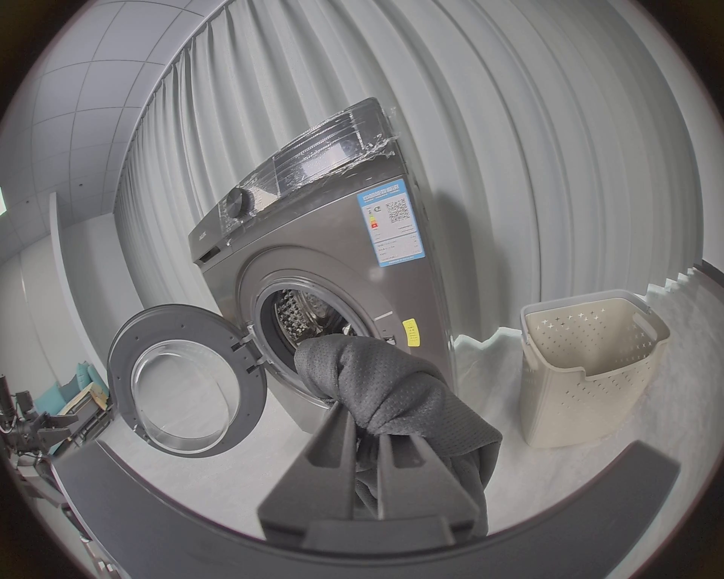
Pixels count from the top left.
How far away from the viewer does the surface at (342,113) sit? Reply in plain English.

The surface at (342,113) is at a depth of 22.5 cm.

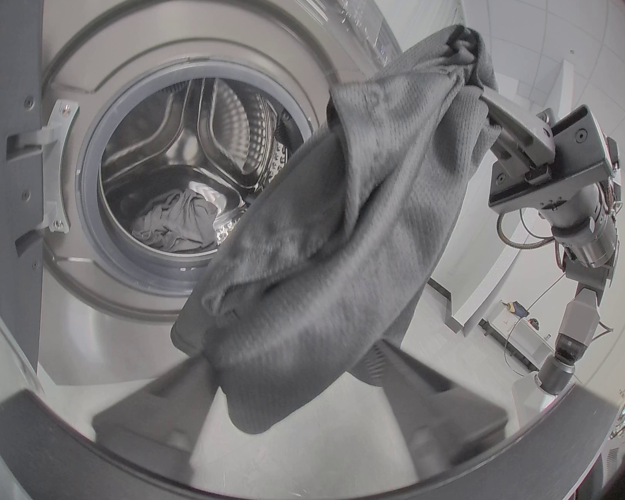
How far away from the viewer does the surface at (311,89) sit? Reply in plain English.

The surface at (311,89) is at a depth of 22.0 cm.

